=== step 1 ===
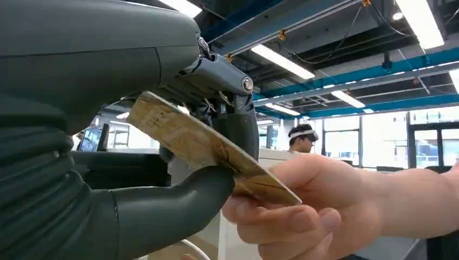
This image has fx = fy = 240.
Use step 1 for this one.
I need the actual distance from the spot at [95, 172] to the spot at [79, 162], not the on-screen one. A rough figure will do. 6 centimetres
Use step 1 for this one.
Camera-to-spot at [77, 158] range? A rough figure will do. 58 centimetres
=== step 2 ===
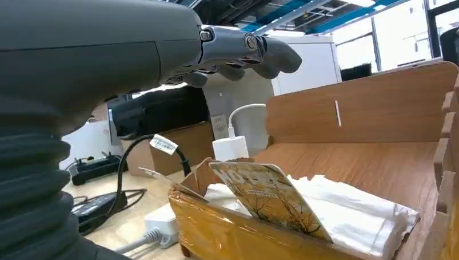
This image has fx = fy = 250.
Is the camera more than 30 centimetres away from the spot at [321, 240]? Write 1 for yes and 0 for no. 0
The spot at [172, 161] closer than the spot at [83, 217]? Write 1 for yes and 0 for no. 0
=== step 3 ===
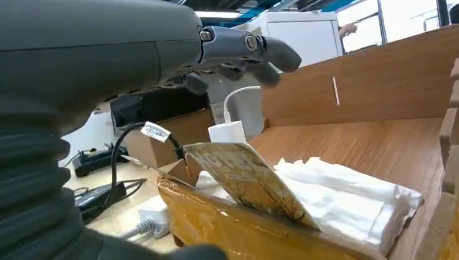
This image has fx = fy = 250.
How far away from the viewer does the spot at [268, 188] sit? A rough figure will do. 10 centimetres
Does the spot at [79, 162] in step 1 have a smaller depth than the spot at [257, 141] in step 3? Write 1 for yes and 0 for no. 0
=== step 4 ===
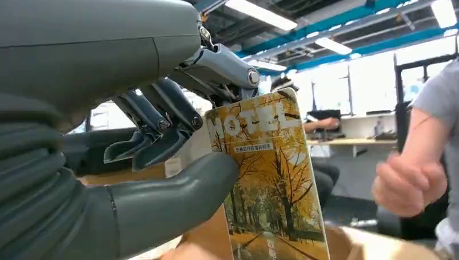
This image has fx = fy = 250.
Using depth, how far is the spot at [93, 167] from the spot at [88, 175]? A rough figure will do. 3 centimetres
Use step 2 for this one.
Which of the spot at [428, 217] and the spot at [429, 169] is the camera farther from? The spot at [429, 169]
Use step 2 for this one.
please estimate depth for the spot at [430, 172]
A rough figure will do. 17 centimetres
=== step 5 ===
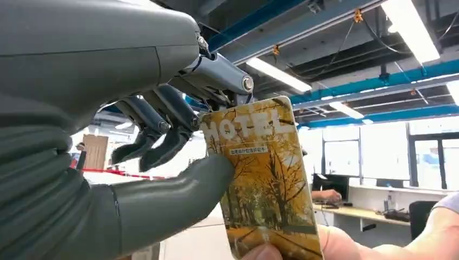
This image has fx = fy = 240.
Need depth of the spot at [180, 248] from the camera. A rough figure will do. 30 centimetres
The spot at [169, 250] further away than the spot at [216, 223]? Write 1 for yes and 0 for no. 0
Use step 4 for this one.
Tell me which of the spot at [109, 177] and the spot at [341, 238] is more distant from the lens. The spot at [109, 177]
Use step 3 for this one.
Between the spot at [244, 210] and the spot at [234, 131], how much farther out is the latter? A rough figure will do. 24 centimetres
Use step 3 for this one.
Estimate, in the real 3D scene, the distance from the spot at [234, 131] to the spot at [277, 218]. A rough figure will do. 26 centimetres
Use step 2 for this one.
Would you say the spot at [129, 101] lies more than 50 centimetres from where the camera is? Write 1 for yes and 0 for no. 1
